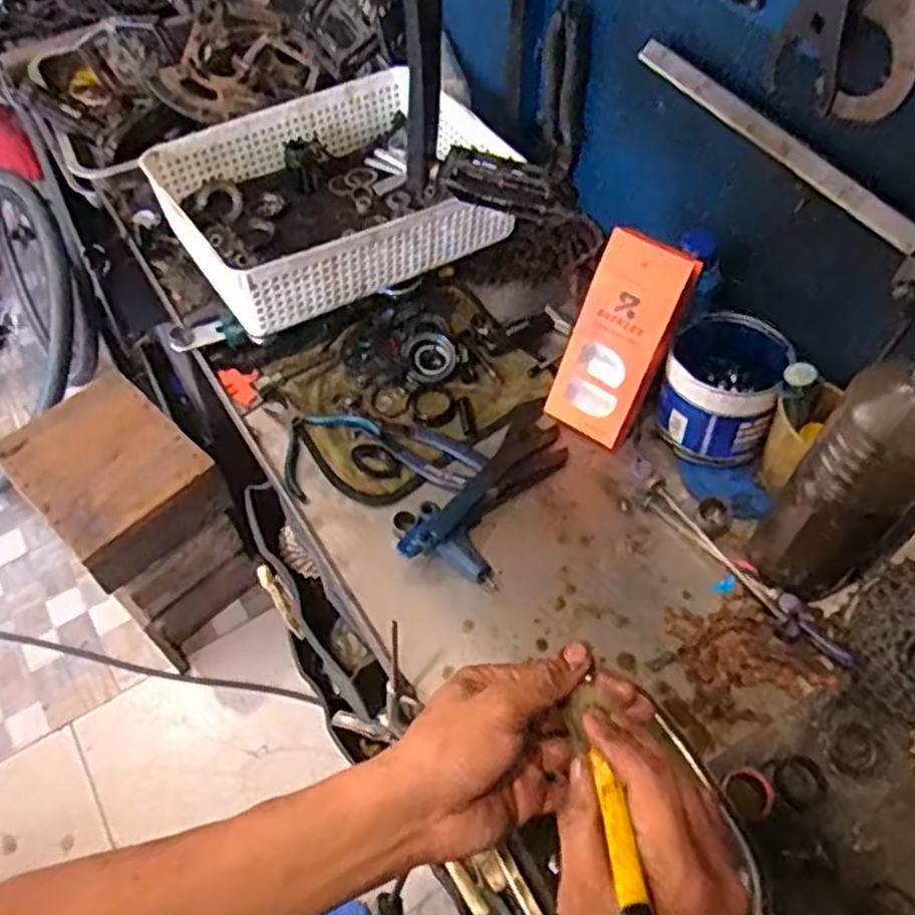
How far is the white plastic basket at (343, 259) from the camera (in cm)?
81.8
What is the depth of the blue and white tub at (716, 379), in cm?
69.8
